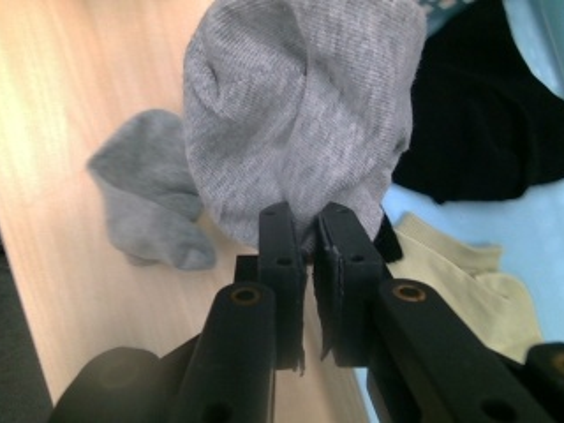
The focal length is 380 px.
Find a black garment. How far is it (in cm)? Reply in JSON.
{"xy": [504, 138], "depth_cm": 24.9}
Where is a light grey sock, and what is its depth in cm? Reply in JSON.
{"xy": [138, 170], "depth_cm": 25.1}
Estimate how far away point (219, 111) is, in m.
0.11
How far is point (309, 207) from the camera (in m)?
0.11
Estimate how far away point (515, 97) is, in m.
0.25
